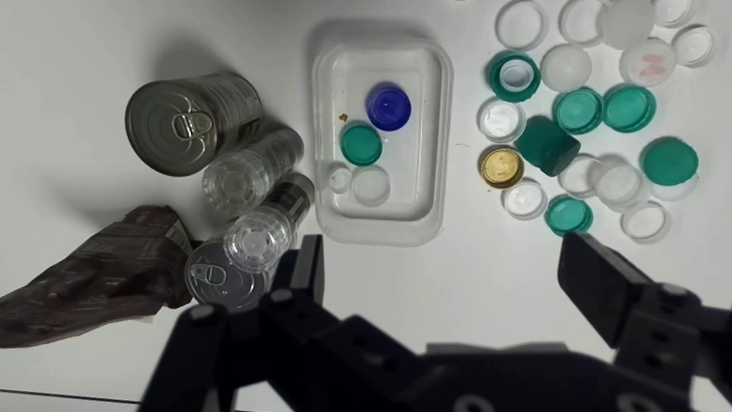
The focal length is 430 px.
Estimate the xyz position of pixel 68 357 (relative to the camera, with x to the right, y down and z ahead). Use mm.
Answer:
(-397, 203, 576)

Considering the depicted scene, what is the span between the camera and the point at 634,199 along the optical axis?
0.40m

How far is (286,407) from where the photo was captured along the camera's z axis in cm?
55.7

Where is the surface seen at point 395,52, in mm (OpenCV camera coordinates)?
(26, -139, 391)

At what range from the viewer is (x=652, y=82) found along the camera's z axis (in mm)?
368

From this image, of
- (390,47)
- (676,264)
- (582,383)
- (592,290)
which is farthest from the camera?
(676,264)

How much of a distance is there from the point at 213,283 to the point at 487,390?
0.34 meters

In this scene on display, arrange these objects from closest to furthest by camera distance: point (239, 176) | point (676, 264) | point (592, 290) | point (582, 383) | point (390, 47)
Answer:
1. point (582, 383)
2. point (592, 290)
3. point (239, 176)
4. point (390, 47)
5. point (676, 264)

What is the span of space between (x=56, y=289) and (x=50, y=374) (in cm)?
33.0

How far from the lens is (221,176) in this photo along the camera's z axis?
0.32 m

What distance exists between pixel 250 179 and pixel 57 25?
288 mm

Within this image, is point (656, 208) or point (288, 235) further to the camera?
point (656, 208)

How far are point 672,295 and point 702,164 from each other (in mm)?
365

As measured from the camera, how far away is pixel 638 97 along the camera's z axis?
37.9 centimetres

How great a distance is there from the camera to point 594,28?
0.36 meters

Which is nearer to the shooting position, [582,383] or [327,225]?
[582,383]

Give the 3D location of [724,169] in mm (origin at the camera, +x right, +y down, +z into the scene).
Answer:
(320, -33, 394)

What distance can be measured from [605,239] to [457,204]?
0.15 metres

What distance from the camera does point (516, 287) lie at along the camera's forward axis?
46.1cm

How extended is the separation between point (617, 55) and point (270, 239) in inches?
12.92

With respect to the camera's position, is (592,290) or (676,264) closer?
(592,290)

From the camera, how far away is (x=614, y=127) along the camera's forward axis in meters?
0.39

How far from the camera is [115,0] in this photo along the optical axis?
0.40 m
